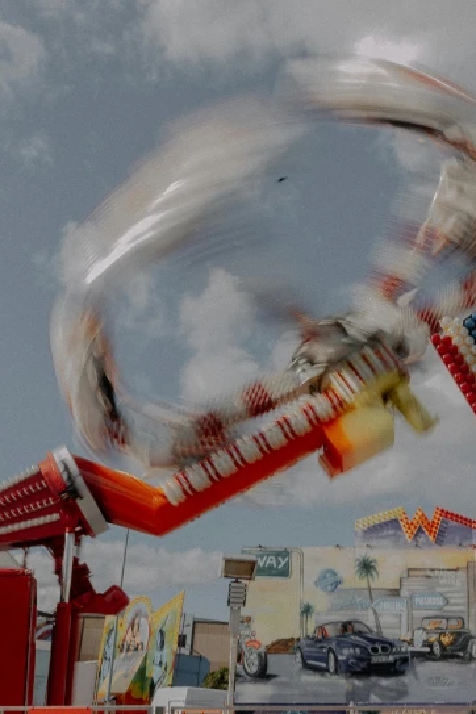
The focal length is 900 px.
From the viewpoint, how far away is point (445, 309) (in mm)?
13899

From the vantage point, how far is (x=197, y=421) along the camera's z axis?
15608 mm

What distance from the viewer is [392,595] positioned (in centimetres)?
4112

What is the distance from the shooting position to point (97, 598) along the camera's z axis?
1918 cm

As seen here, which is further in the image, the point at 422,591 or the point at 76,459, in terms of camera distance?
the point at 422,591

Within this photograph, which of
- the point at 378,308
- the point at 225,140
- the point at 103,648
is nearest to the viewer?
the point at 225,140

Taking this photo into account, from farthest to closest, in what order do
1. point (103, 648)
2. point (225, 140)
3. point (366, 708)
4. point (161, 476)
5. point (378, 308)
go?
point (103, 648) > point (161, 476) > point (378, 308) > point (225, 140) > point (366, 708)

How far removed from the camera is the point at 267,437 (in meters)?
15.7

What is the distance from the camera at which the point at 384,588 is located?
4121cm

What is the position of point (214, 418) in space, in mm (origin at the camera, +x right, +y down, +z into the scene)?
(-398, 1073, 15678)

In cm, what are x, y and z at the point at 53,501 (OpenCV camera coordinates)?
(-364, 285, 1785)

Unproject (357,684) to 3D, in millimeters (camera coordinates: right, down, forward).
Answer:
(5170, 14241, 38638)

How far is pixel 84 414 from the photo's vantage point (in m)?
14.5

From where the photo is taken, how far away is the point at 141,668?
3134 centimetres

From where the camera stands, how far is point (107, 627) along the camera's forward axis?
35.4 m

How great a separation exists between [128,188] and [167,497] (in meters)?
6.50

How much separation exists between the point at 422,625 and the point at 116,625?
49.6 ft

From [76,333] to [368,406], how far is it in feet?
16.5

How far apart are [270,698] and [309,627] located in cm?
364

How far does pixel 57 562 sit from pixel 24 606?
3331mm

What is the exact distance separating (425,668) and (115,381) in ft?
97.2

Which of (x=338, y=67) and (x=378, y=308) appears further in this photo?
(x=378, y=308)
